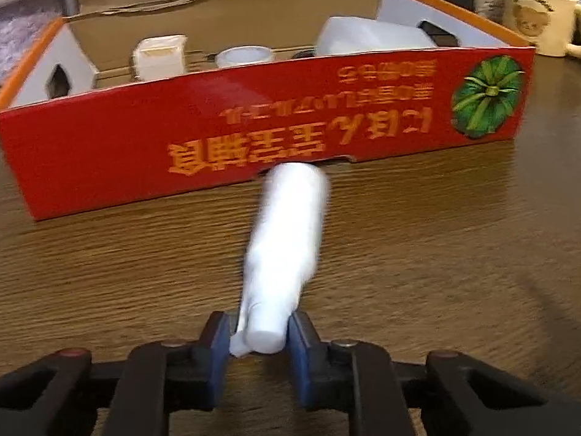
> From this photo, how wide is the white bottle? Roughly is fine.
29 millimetres
> What depth does the camera see the white bottle at? Roughly is fine.
180 millimetres
> need distance the white bottle at (284, 249) to the red cardboard box at (263, 144)
Roughly is fine.
81 millimetres
